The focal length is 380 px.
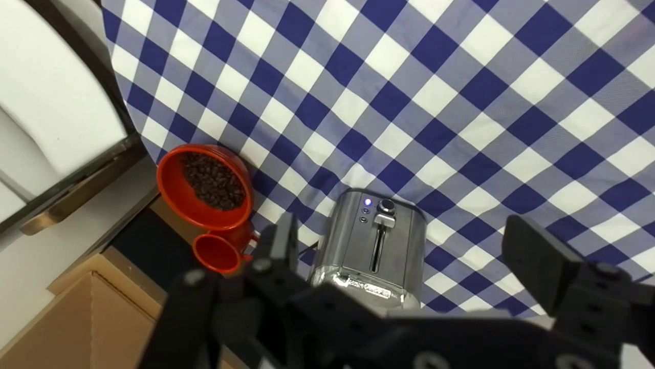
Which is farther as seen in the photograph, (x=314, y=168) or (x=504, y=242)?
(x=314, y=168)

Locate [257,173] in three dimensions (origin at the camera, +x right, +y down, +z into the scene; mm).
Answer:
(-120, -19, 643)

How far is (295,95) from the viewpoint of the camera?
0.55m

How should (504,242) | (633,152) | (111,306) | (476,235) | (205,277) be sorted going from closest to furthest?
(205,277)
(504,242)
(633,152)
(476,235)
(111,306)

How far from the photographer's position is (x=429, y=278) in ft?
2.21

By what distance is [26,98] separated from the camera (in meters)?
0.95

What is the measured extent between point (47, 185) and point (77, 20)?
491 millimetres

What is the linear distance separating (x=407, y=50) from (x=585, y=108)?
0.23m

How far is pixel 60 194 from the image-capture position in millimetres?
980

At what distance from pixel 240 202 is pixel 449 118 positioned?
36.0cm

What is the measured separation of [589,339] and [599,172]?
0.52m

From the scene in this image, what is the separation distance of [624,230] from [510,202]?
157 mm

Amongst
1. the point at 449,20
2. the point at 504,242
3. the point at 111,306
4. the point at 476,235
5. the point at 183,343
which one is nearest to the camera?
the point at 183,343

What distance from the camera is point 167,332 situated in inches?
3.46

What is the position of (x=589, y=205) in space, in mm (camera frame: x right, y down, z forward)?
(365, 28, 524)

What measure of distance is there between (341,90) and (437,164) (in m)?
0.18

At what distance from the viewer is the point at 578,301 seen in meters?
0.09

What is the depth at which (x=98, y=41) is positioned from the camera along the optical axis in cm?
91.2

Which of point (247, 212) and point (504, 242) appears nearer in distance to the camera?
point (504, 242)

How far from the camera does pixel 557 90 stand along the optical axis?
1.491 ft

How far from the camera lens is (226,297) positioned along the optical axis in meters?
0.11

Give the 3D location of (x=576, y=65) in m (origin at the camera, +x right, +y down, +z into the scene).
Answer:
(0.288, -0.138, 0.434)

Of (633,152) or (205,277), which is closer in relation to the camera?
(205,277)
